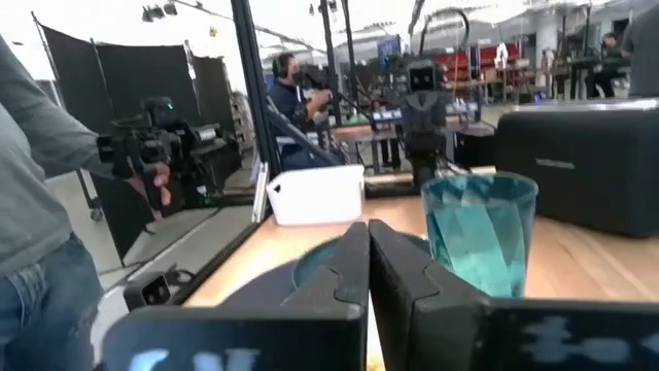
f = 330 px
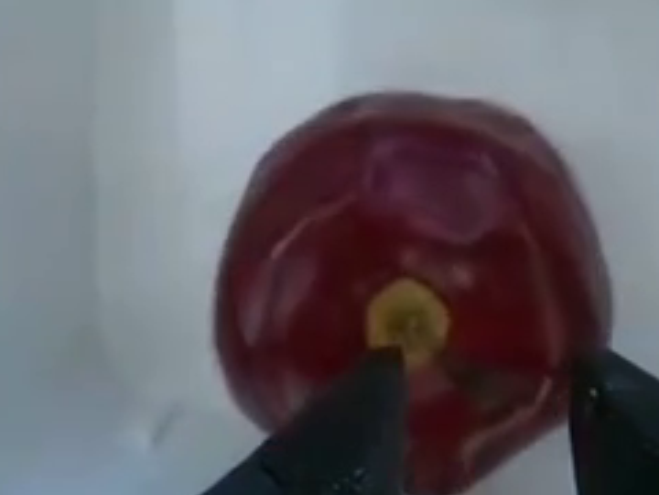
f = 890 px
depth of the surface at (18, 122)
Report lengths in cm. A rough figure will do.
18
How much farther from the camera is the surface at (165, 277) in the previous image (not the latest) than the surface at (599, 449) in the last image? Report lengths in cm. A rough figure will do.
36
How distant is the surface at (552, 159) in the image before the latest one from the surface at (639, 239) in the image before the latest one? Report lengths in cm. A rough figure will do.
15
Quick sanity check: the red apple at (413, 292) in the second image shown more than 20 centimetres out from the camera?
No
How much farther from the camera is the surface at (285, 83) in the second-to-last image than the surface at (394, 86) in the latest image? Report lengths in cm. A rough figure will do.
242
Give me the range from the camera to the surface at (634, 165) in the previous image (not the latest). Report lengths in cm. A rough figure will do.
43
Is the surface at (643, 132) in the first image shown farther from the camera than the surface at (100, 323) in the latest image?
Yes
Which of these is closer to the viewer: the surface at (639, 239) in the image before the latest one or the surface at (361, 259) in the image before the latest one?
surface at (361, 259) in the image before the latest one
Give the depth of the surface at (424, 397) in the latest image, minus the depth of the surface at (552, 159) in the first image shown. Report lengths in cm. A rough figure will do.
-37
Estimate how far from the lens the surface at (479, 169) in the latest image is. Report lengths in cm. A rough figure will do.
14
